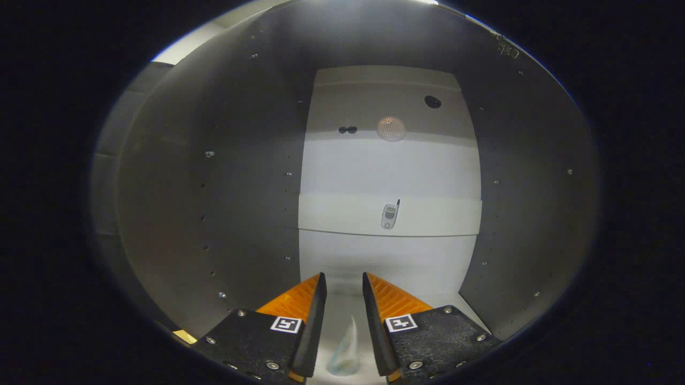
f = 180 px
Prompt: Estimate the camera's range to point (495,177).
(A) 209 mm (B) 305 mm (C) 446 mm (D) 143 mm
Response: A

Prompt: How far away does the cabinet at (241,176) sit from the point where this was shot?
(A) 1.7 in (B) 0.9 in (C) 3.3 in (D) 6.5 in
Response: D

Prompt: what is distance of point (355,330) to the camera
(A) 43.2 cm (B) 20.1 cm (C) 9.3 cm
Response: B

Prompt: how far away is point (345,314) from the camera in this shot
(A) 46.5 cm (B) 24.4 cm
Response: B

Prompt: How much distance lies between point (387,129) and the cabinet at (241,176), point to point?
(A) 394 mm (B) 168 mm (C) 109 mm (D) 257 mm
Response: D

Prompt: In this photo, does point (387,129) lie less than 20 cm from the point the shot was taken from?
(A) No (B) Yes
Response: A

